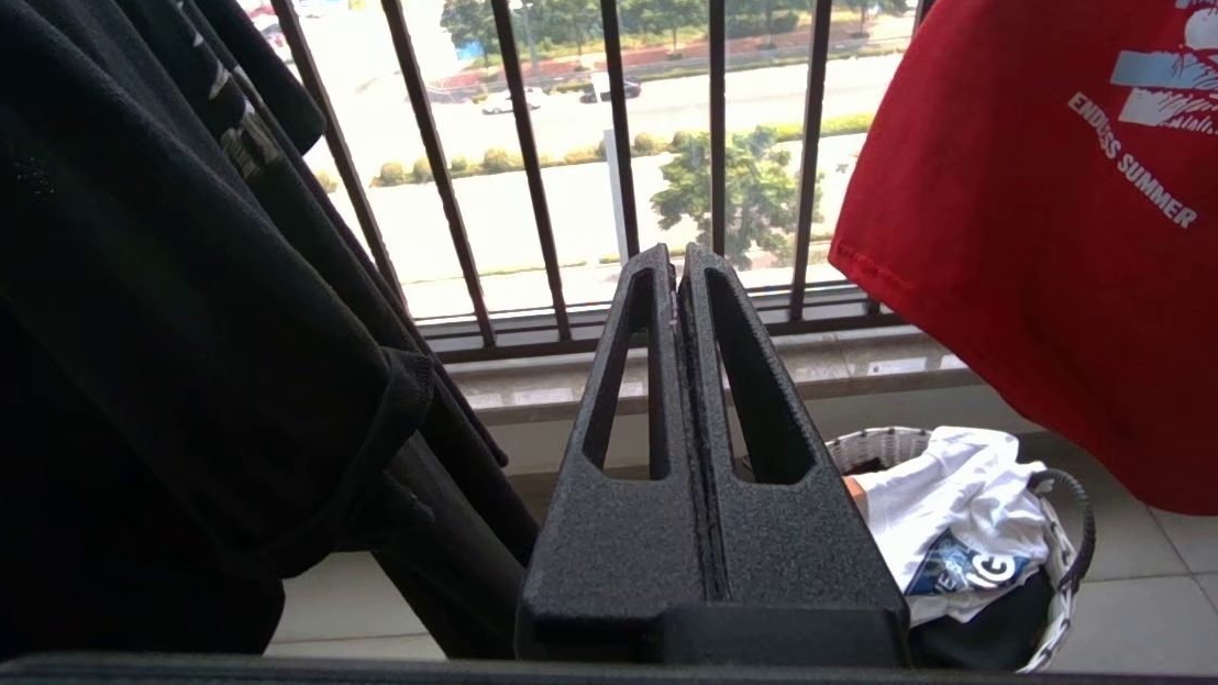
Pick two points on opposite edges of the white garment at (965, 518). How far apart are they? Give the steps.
Actual size ≈ 21.3 cm
Edges: (930, 436), (999, 596)
Apparent size = sqrt((999 - 930)^2 + (596 - 436)^2) = 174 px
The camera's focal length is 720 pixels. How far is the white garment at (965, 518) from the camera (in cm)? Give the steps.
Distance = focal length * actual size / apparent size = 720 * 21.3 / 174 = 88.1 cm
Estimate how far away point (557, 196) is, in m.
1.09
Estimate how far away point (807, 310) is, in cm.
120.2
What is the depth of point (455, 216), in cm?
109.9
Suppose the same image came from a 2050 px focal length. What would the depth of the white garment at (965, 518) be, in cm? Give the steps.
Distance = focal length * actual size / apparent size = 2050 * 21.3 / 174 = 250.9 cm
